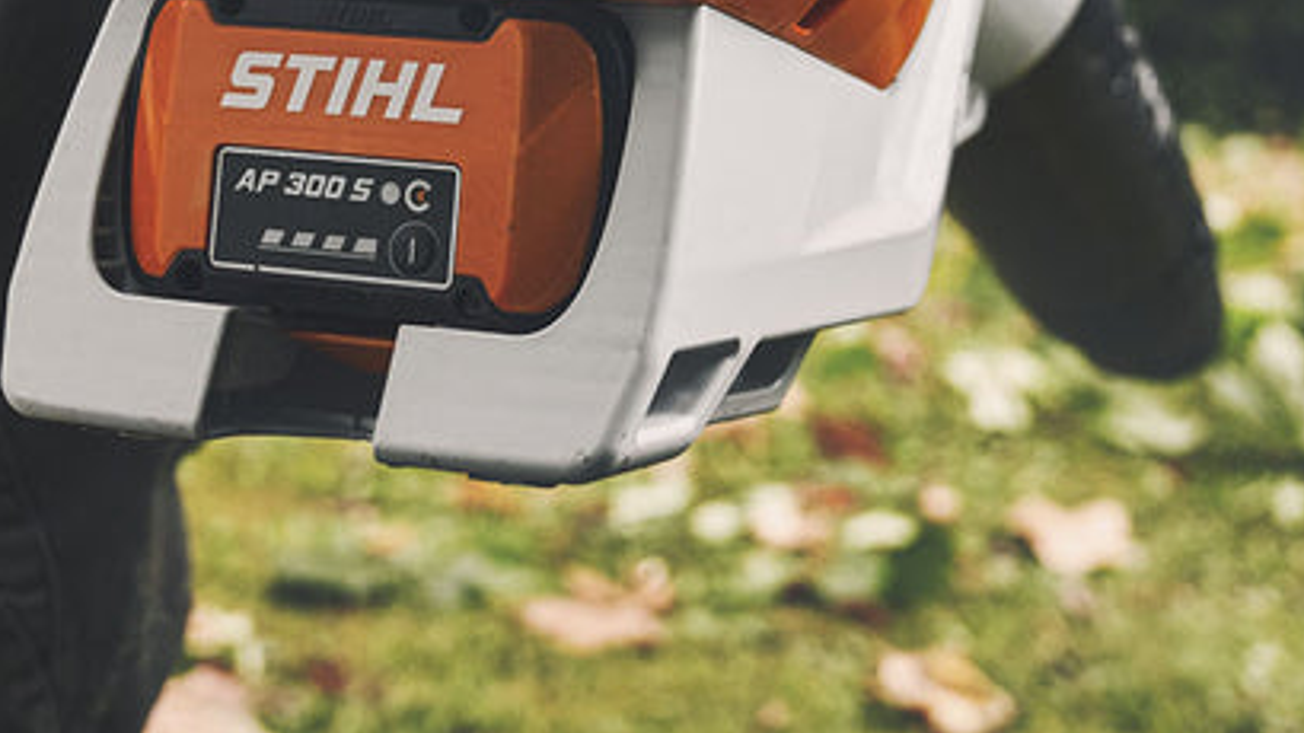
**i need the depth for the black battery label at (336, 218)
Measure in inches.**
26.1 inches

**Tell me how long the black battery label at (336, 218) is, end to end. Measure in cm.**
4.6 centimeters

